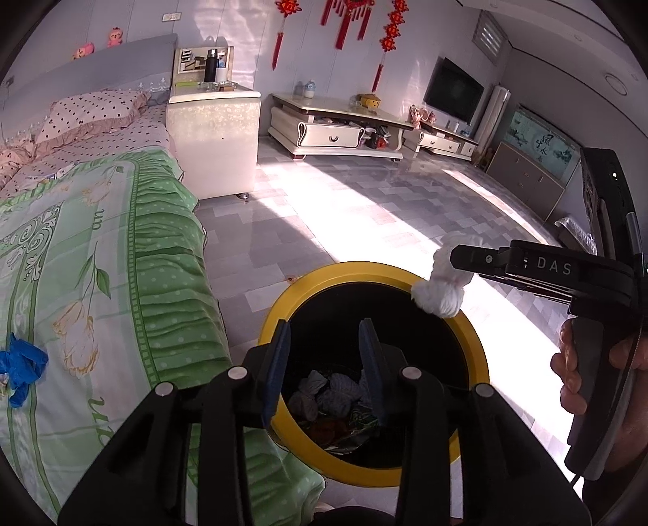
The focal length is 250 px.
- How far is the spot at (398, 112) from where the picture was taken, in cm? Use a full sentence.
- The estimated depth of the spot at (398, 112) from the camera is 279.0 cm.
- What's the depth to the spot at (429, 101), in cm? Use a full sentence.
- The distance from the camera to the spot at (429, 101) is 283.5 cm.
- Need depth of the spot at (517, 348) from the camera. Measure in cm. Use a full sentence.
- Along the camera's viewing axis, the spot at (517, 348) is 95.8 cm out.
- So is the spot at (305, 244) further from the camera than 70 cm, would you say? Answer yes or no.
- Yes
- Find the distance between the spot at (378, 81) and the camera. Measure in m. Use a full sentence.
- From the lens, the spot at (378, 81) is about 2.318 m away.
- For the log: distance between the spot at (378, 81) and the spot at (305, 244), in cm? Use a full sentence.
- The direct distance between the spot at (378, 81) and the spot at (305, 244) works out to 245.6 cm.
